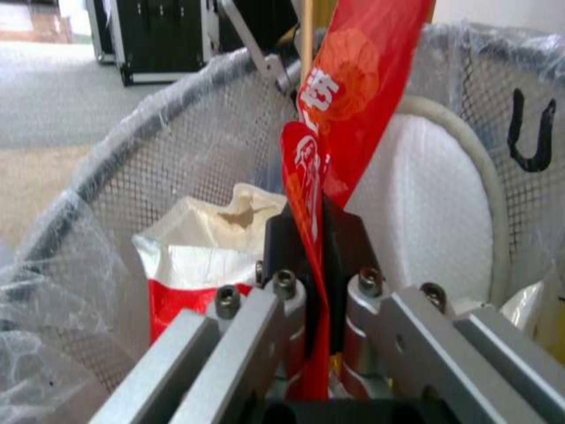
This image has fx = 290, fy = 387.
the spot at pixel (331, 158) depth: 12.8 cm.
